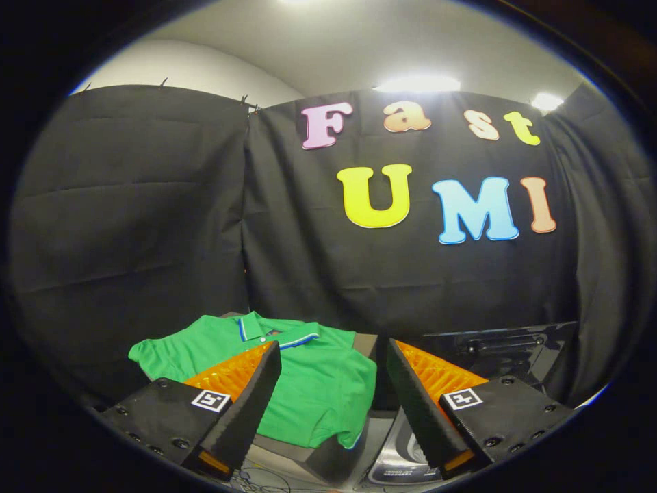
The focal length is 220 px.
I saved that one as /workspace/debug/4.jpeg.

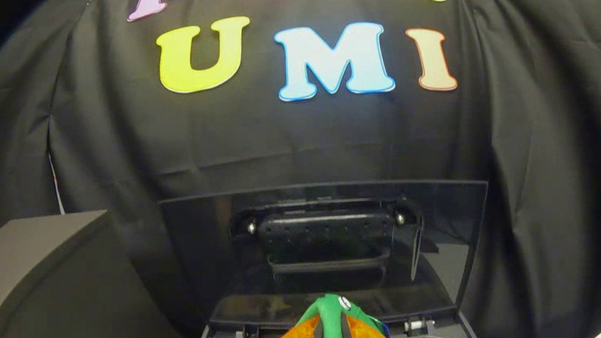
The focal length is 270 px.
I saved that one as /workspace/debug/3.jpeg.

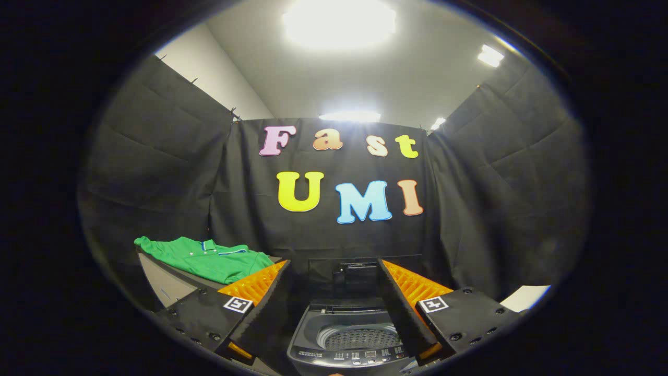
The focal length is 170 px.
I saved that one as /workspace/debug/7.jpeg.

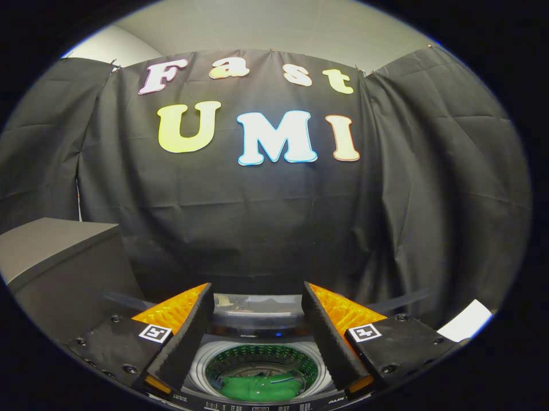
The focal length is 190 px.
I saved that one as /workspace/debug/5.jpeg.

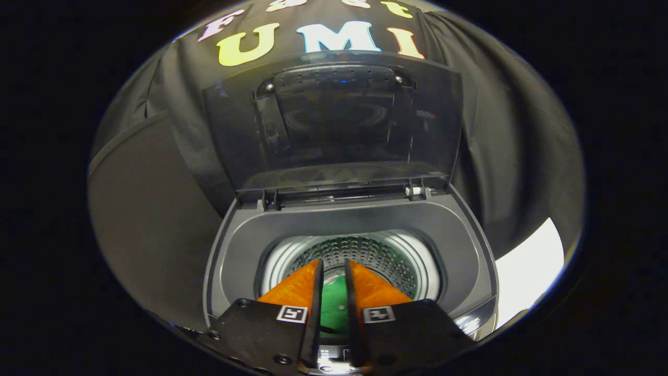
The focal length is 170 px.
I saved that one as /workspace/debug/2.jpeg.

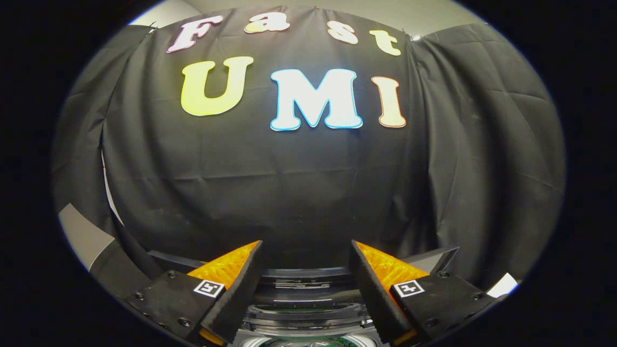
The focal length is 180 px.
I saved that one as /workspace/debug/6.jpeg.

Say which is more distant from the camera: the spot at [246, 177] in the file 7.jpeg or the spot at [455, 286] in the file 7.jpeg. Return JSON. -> {"value": "spot at [246, 177] in the file 7.jpeg"}
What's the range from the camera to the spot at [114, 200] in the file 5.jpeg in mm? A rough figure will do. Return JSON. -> {"value_mm": 668}
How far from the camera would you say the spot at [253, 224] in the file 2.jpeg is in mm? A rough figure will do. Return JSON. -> {"value_mm": 220}
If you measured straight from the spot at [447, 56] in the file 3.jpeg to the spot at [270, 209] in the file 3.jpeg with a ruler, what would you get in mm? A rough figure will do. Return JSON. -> {"value_mm": 944}
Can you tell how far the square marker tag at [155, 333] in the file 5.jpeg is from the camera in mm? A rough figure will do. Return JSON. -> {"value_mm": 55}
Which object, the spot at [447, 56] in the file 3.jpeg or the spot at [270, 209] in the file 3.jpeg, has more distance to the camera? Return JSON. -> {"value": "spot at [447, 56] in the file 3.jpeg"}
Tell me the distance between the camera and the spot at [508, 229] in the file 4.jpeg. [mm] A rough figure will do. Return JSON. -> {"value_mm": 726}
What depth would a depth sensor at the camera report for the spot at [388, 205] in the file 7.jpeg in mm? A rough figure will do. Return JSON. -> {"value_mm": 1121}
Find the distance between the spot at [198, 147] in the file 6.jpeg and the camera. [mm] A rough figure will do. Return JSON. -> {"value_mm": 587}
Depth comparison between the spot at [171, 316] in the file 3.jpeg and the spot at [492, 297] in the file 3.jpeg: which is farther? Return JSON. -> {"value": "spot at [171, 316] in the file 3.jpeg"}
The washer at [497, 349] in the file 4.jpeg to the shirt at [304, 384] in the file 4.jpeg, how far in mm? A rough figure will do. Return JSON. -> {"value_mm": 355}
